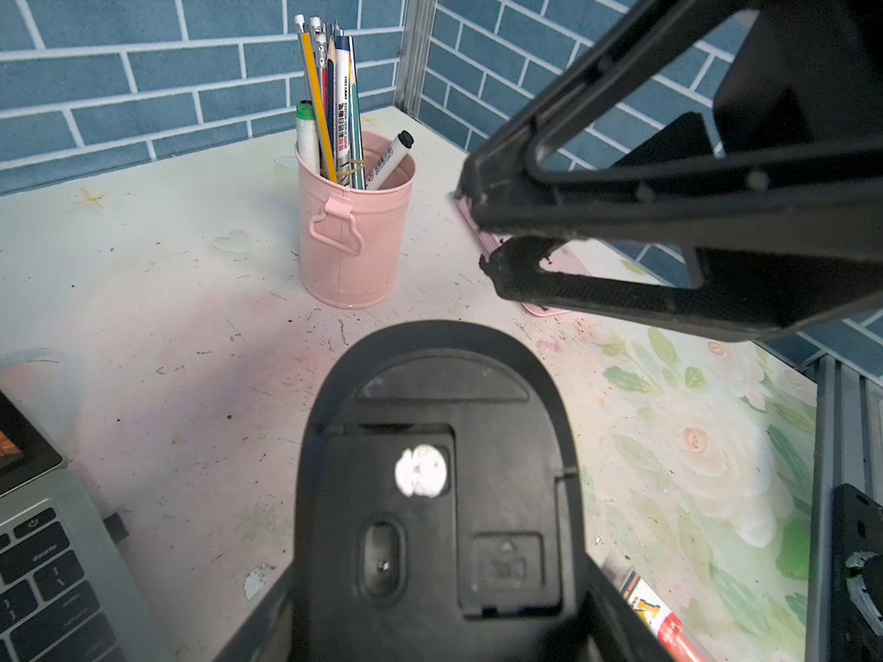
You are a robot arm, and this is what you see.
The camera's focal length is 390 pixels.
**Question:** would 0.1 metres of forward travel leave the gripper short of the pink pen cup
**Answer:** yes

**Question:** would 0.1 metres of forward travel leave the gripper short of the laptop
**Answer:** no

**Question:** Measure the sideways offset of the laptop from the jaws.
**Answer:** 0.214 metres left

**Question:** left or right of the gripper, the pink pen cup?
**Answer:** left

